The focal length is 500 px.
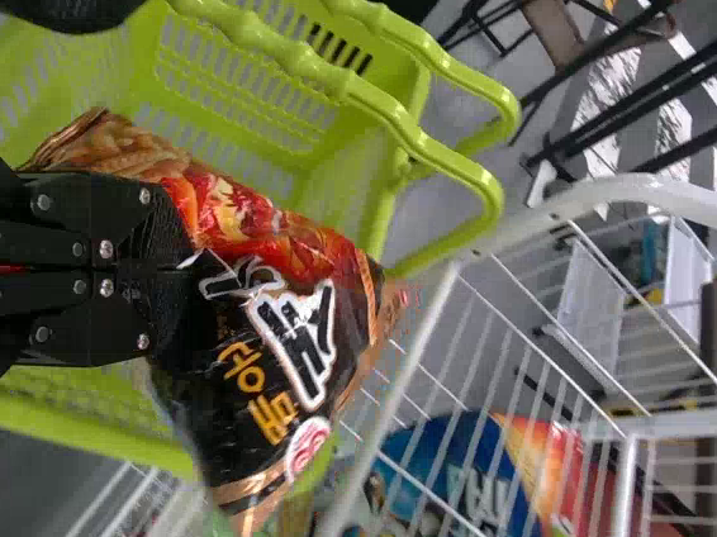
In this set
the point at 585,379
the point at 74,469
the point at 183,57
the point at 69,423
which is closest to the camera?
the point at 69,423

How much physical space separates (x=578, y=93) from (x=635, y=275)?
1.153 meters

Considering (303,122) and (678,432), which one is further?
(303,122)

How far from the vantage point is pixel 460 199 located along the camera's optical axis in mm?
2055

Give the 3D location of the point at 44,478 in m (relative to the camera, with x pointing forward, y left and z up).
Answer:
(0.940, 0.593, -0.398)

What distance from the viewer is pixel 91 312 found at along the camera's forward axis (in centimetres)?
12.9

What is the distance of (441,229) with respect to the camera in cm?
194.1

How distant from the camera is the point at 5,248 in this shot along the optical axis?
0.102 meters

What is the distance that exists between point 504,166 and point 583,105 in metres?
1.004

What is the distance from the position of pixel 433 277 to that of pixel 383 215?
7.6 centimetres

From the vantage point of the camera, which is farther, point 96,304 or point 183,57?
point 183,57

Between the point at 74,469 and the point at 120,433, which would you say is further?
the point at 74,469

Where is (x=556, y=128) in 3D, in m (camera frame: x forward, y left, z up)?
(2.638, -1.055, 0.748)

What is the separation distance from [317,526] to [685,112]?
4.419 meters

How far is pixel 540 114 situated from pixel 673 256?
3.724ft

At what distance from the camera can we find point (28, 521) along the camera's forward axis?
90.8 centimetres

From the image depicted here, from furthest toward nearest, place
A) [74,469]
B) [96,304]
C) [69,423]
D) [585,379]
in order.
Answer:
[585,379] > [74,469] > [69,423] > [96,304]

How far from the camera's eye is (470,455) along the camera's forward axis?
1.234 ft

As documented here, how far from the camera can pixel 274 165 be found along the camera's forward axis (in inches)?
23.83

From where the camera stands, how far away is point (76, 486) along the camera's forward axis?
95.9 centimetres

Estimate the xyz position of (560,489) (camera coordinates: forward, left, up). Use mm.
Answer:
(406, -165, -181)

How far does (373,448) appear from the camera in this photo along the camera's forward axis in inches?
12.33

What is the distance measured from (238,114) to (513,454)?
0.445 metres
